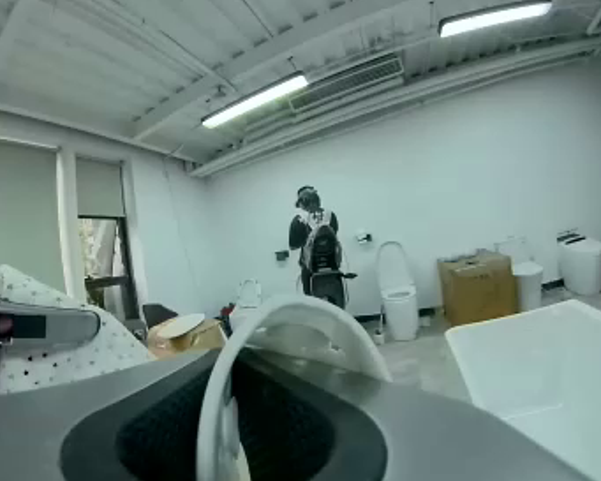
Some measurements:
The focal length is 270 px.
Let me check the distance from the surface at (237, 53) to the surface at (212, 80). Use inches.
13.8 in.
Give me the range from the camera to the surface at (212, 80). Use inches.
86.5 in.
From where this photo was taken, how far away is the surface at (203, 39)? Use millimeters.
1770 mm.
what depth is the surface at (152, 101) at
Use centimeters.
234.7 cm.
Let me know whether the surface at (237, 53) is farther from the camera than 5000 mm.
No.
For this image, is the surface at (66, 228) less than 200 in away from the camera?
Yes.
